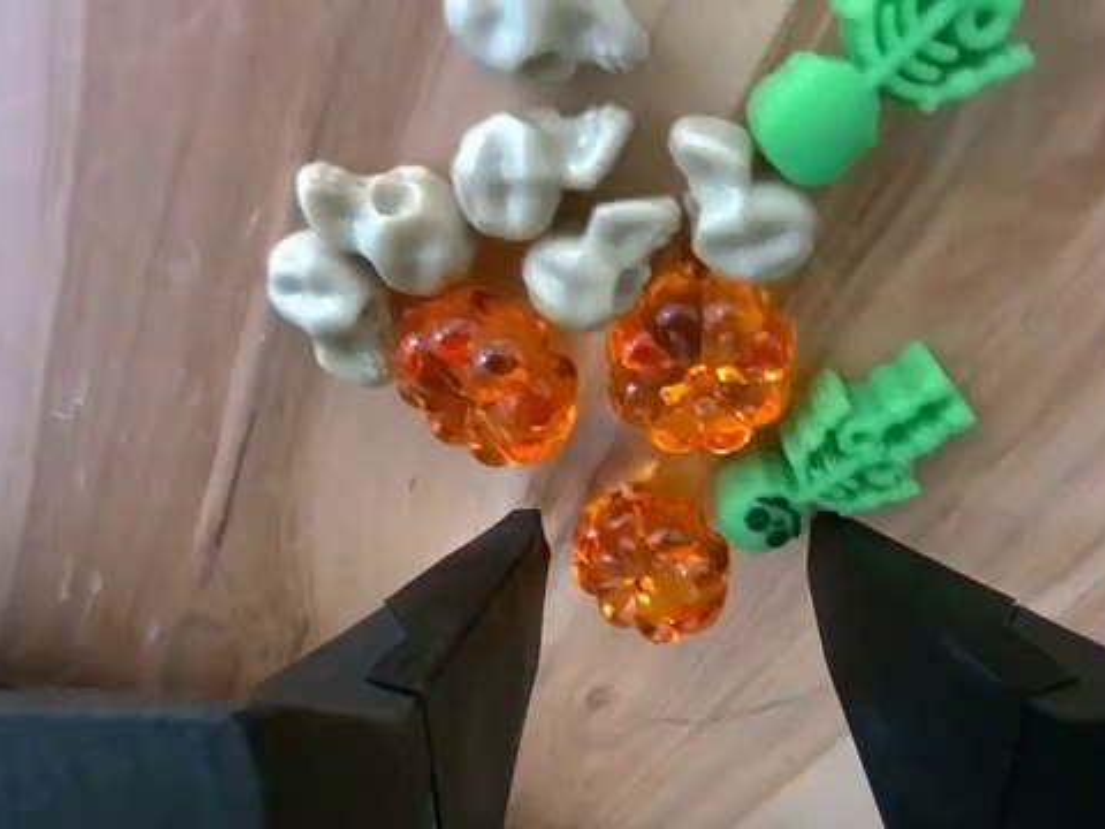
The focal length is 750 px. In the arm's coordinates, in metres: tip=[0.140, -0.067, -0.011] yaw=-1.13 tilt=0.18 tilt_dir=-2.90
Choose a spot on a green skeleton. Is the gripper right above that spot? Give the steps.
Green skeleton: pixel (857, 438)
Where the gripper would land: (688, 550)
Offset right in the image ≈ 0.020 m
Offset up in the image ≈ 0.021 m
Image right, in the arm's axes = (cos(yaw), sin(yaw)) = (cos(-1.13), sin(-1.13)) = (0.427, -0.904)
Image up, in the arm's axes = (-sin(yaw), cos(yaw)) = (0.904, 0.427)
Move = offset right × image right + offset up × image up = 0.020 × (0.427, -0.904) + 0.021 × (0.904, 0.427) = (0.028, -0.009) m
Target = tip + move = (0.140, -0.067) + (0.028, -0.009) = (0.168, -0.076) m
Length of the move = √(0.028² + (-0.009)²) = 0.029 m
Lined up (within 0.02 m)? 0.029 ≥ 0.02, so no
